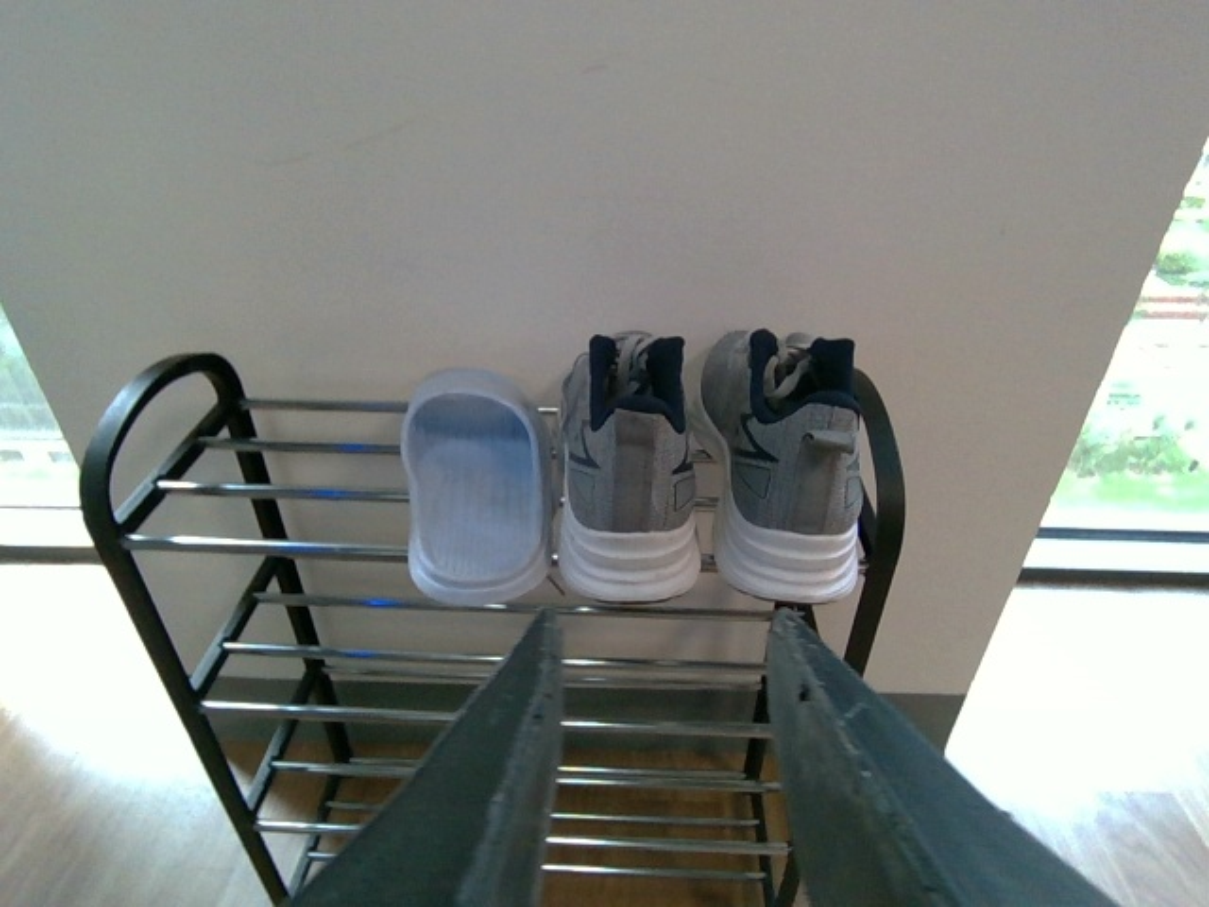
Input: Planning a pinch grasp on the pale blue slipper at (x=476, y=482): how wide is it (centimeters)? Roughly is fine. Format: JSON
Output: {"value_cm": 9}
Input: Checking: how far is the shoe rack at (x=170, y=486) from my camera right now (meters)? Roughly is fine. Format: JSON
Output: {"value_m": 0.50}
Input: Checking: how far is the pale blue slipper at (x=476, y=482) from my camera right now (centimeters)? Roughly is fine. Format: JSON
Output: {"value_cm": 48}
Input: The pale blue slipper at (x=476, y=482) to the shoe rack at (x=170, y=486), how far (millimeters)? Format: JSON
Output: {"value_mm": 212}
